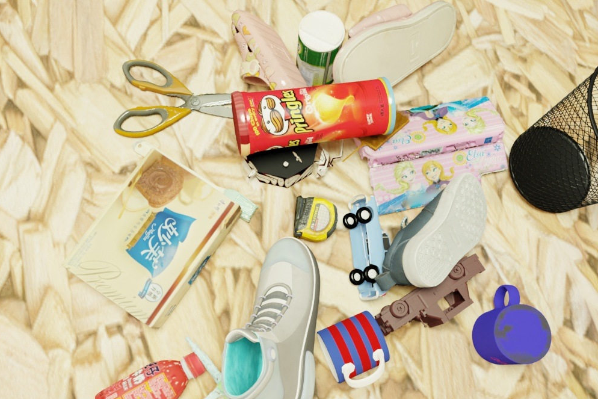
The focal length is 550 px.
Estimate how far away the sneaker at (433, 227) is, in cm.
79.3
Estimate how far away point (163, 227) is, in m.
0.749
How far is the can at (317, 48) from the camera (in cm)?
84.4
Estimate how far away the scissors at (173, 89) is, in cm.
86.4
